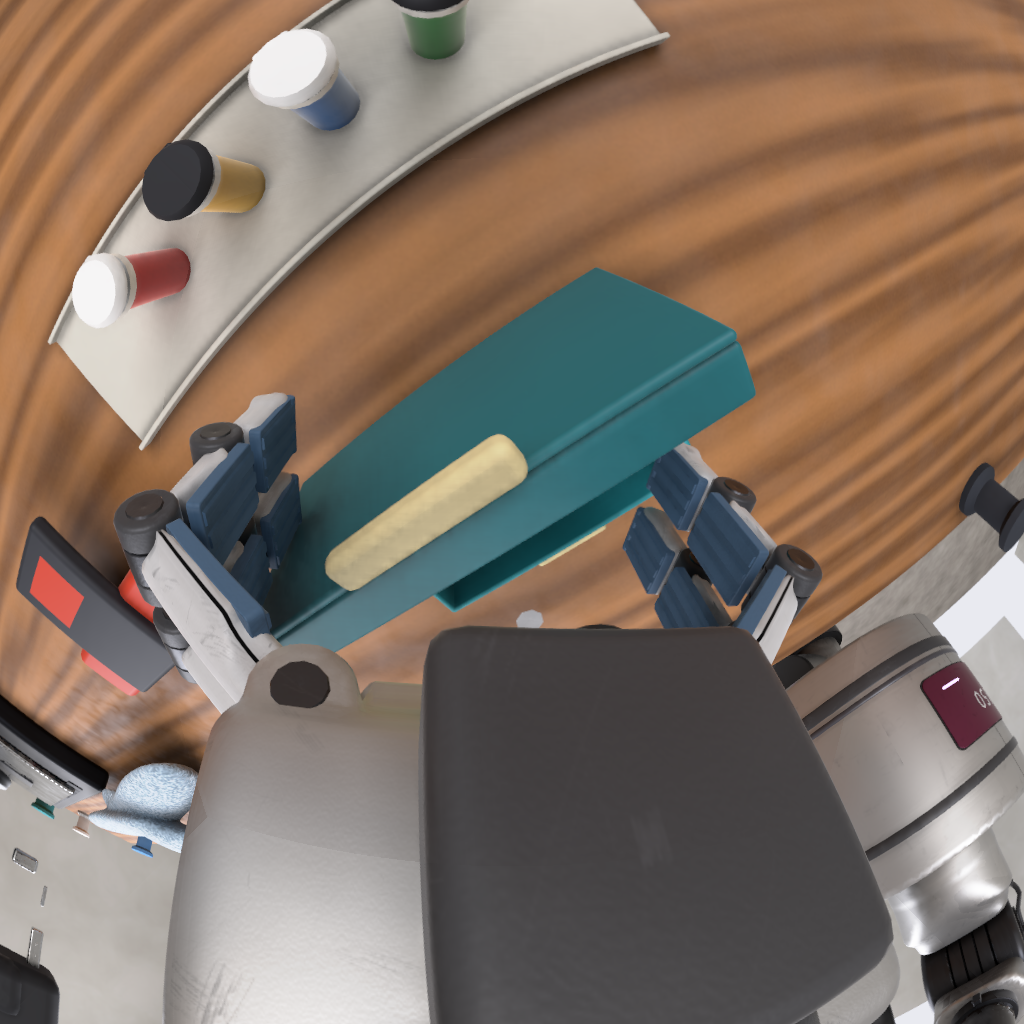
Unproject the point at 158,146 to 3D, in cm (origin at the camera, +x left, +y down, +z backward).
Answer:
(15.8, -16.4, -10.8)

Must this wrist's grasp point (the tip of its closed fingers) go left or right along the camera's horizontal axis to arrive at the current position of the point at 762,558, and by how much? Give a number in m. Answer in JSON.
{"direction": "right", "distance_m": 0.073}

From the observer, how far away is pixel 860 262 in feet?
0.563

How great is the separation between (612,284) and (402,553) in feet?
0.333

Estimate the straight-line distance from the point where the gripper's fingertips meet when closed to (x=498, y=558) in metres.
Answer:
0.104

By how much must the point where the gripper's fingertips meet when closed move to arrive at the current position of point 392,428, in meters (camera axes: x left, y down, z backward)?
(0.030, -0.018, -0.003)

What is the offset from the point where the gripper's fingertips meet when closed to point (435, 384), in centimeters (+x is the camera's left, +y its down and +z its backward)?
(1.6, -3.4, -0.6)

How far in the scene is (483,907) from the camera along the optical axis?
0.017 meters

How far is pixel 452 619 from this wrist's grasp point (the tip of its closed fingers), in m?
0.159

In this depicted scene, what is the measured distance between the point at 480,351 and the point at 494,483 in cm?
8.5

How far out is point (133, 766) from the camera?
424 mm

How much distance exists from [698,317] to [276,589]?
0.137m

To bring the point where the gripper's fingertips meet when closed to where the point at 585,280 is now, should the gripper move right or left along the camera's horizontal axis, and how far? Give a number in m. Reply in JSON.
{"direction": "right", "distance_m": 0.037}

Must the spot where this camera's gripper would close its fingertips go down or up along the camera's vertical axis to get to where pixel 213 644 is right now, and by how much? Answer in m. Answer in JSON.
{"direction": "down", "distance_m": 0.031}

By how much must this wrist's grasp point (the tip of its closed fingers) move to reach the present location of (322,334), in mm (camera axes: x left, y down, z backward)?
(72, -67, -28)

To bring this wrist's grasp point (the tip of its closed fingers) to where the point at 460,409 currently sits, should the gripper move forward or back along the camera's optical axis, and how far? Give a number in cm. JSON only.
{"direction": "back", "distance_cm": 2.3}

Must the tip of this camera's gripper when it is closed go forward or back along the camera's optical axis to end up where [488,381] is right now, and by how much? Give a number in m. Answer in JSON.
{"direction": "back", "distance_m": 0.022}

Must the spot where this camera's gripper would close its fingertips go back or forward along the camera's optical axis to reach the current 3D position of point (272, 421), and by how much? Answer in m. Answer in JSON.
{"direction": "back", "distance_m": 0.040}

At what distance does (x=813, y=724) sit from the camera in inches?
13.64

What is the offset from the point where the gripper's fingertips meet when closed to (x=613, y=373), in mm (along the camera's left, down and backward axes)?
(-33, -18, 58)
